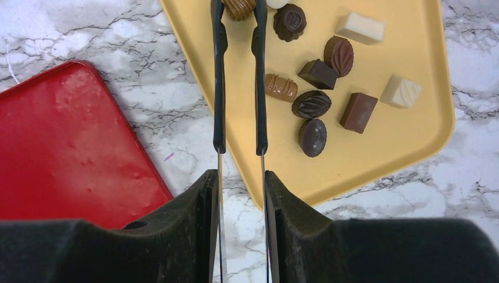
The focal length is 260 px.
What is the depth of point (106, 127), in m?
0.233
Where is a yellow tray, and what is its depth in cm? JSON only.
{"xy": [406, 135], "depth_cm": 26.8}
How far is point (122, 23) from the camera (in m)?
0.210
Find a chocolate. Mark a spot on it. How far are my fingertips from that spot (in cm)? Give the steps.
Where the fingertips would meet: pixel (241, 175), depth ~ 14.9 cm
Chocolate: pixel (290, 20), depth ~ 20.8 cm
Ahead = object depth - fingertip depth = 20.8 - 14.9 = 5.9 cm
Right of the fingertips ~ 3.7 cm
Down from the fingertips ~ -11.9 cm
Straight-line distance = sqrt(ahead**2 + right**2 + down**2) = sqrt(5.9**2 + 3.7**2 + (-11.9)**2) = 13.8 cm
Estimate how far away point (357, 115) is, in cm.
23.9
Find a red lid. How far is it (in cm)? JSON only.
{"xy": [78, 173], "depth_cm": 24.4}
